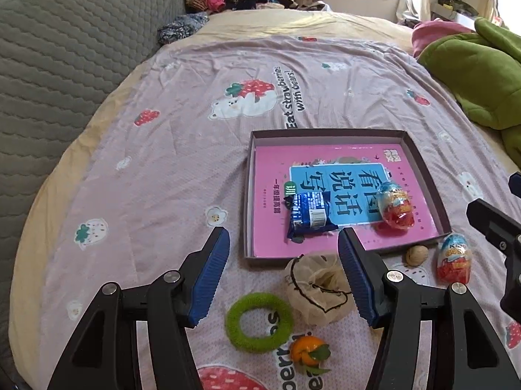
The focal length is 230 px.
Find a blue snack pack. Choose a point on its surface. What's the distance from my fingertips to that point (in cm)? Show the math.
Where the fingertips would meet: at (285, 232), depth ≈ 13.1 cm
Blue snack pack: at (311, 208), depth ≈ 30.1 cm
Ahead = object depth - fingertip depth = 30.1 - 13.1 = 17.0 cm
Right of the fingertips ≈ 3.4 cm
Down from the fingertips ≈ 1.3 cm
Total distance = √(ahead² + right² + down²) = √(17.0² + 3.4² + 1.3²) = 17.4 cm
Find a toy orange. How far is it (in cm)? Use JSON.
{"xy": [308, 351], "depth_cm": 18.4}
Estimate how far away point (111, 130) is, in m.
0.434
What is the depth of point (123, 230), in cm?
28.4
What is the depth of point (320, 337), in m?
0.214
